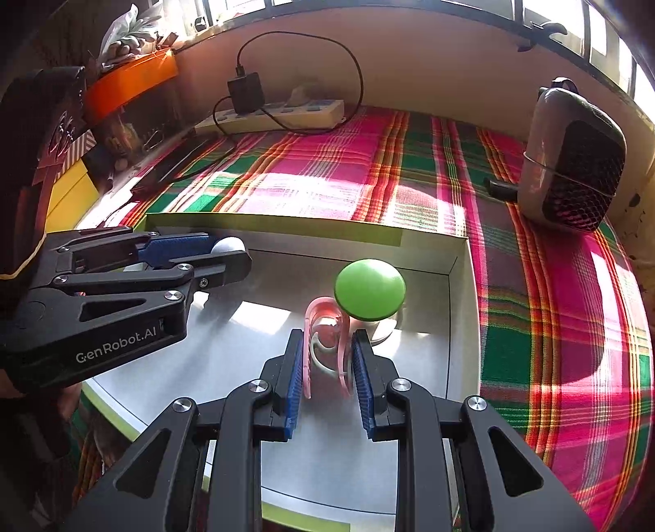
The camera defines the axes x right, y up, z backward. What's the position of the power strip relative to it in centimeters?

(-1.1, 22.0, -29.3)

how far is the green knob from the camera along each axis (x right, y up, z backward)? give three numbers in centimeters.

(2.1, -0.7, -11.6)

